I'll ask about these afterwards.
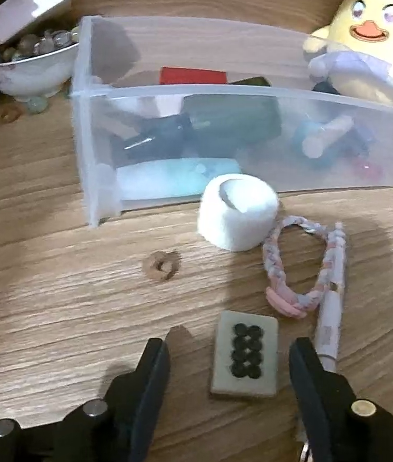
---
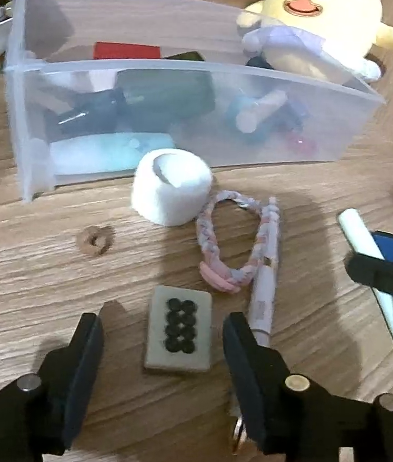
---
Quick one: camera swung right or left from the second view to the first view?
left
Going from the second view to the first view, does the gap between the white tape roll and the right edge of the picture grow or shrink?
shrink
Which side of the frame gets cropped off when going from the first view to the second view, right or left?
left
